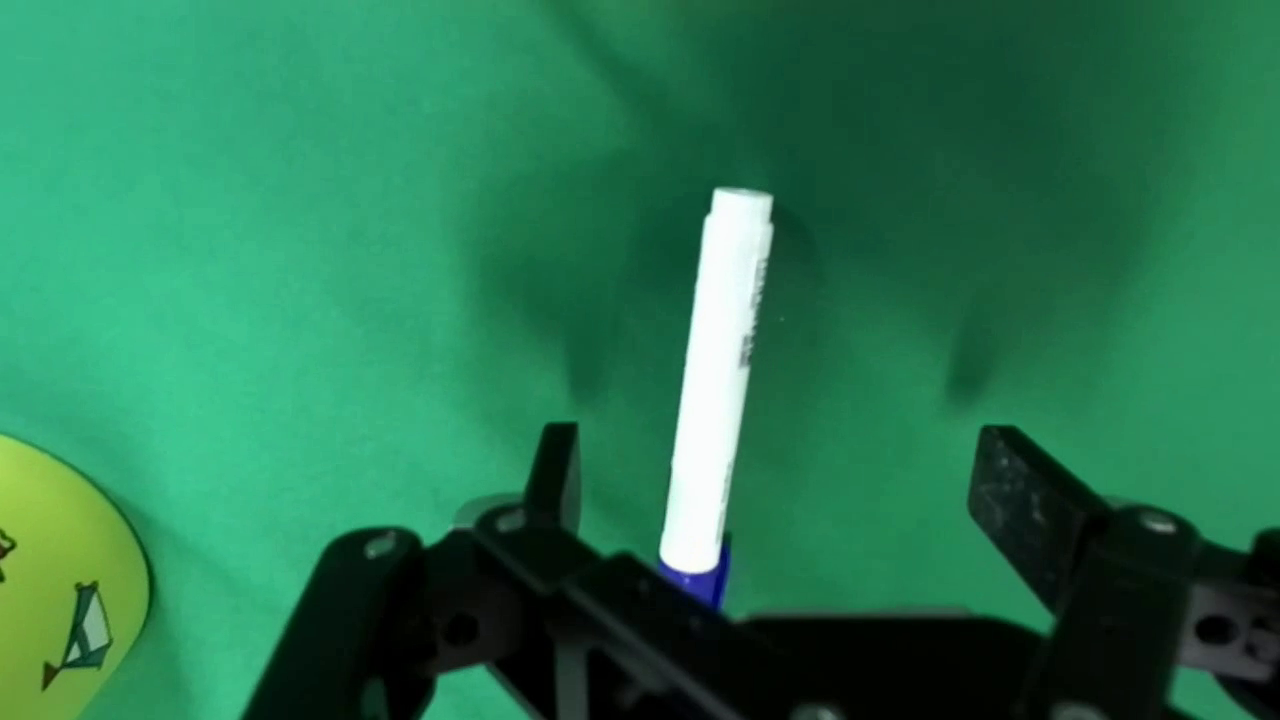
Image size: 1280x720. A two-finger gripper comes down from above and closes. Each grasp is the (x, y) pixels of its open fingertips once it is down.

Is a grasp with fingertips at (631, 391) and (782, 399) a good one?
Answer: Yes

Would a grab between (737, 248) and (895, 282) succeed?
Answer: No

